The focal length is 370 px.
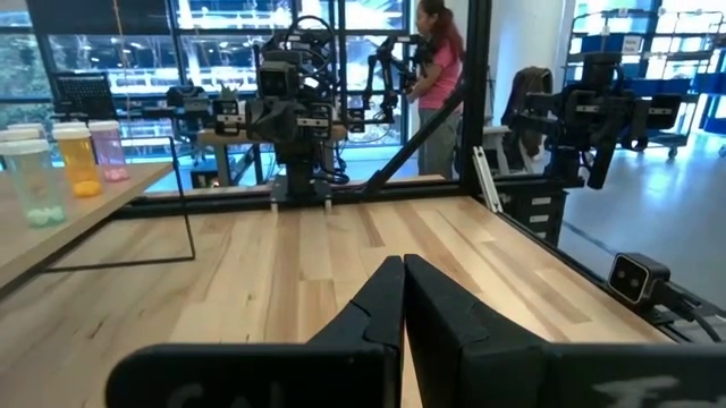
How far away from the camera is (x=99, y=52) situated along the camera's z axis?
142.48 inches

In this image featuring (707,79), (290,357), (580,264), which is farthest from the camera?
(707,79)

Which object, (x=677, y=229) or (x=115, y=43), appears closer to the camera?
(x=677, y=229)

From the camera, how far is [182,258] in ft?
1.769

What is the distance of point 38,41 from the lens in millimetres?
3547

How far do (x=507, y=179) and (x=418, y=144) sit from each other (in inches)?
9.97

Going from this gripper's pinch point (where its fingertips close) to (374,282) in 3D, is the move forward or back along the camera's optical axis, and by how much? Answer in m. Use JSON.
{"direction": "back", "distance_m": 0.024}

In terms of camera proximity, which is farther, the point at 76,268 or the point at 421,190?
the point at 421,190

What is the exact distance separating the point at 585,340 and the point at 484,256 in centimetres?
18.9

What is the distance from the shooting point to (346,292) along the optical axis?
0.451m

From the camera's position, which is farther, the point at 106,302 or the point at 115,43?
the point at 115,43

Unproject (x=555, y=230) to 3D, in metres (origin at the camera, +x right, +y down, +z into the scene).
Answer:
(0.450, 0.055, 0.873)

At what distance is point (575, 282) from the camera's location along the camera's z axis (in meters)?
0.462

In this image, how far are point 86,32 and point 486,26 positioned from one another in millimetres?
4360

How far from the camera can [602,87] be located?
73.1cm

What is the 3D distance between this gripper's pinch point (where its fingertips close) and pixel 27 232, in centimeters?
29.5

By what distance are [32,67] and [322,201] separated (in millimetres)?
4502

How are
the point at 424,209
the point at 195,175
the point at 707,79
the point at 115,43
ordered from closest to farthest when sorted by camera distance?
1. the point at 424,209
2. the point at 195,175
3. the point at 115,43
4. the point at 707,79

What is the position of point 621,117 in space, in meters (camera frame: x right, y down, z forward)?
(0.479, -0.170, 0.685)

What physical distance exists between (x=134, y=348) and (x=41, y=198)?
0.562ft

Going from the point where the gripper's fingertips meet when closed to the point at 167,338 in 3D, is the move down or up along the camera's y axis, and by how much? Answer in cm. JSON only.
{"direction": "down", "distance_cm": 11.5}

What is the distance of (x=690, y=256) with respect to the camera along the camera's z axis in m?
2.308

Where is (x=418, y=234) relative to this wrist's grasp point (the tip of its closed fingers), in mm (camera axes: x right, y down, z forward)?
(75, 25, 506)

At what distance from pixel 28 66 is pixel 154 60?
118.9 centimetres

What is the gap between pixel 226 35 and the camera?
371.5 cm

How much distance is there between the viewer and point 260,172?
3.099m

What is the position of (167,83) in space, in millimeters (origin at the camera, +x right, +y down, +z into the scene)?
(-2061, -1285, 3764)
